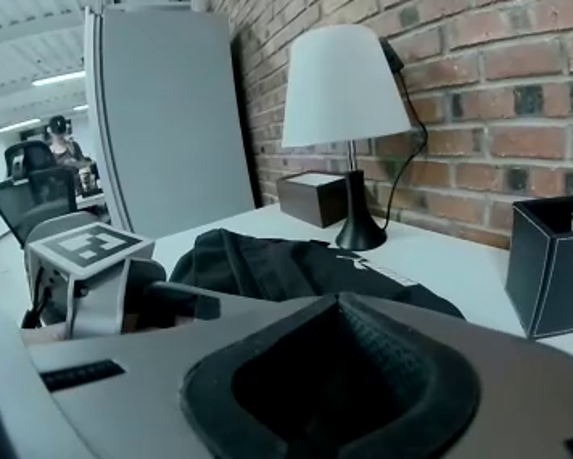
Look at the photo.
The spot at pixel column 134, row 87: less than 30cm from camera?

No.

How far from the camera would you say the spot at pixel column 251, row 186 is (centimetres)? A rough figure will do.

Approximately 124cm.

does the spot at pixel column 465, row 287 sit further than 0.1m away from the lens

Yes.

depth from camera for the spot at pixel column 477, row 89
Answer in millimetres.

248mm, roughly.

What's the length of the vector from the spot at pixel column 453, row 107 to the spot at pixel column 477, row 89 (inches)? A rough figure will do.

Around 2in, point to point.

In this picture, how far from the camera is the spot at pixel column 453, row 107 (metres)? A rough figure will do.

The spot at pixel column 453, row 107 sits about 0.29m away.

